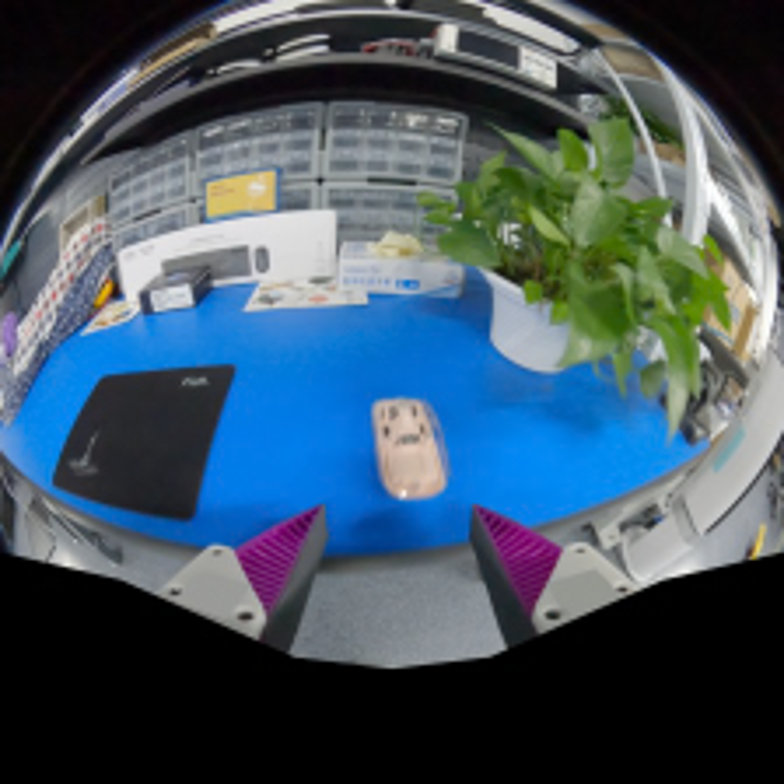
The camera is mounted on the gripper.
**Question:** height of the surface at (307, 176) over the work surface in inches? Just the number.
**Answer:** 8.4

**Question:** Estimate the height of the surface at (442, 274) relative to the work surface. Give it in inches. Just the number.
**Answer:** 1.9

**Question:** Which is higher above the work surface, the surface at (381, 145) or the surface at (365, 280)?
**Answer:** surface at (381, 145)

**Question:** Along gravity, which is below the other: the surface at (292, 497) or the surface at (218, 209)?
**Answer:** surface at (292, 497)

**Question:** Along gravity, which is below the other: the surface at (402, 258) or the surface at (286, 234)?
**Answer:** surface at (402, 258)

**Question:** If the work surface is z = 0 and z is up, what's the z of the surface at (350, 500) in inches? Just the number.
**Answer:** 0.0

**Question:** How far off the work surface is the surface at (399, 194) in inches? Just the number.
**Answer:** 6.8

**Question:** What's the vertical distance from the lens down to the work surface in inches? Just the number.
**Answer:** 8.5

